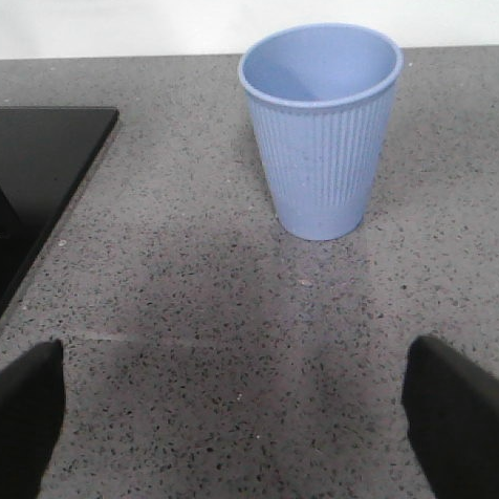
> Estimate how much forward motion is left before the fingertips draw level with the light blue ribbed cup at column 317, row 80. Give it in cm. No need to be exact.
22
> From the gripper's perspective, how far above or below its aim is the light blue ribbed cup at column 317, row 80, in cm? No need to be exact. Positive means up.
5
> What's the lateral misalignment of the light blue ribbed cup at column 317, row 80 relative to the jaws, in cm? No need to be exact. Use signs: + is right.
5
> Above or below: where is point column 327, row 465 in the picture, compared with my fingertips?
below
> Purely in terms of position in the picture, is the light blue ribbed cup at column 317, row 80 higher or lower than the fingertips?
higher
